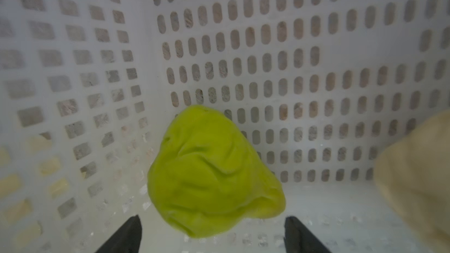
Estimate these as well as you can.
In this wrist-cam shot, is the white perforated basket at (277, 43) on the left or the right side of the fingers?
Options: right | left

right

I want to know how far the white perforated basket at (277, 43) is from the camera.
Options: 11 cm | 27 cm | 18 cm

11 cm

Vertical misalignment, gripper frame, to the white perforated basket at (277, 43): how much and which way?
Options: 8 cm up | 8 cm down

8 cm up

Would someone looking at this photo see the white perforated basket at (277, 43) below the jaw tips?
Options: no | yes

no

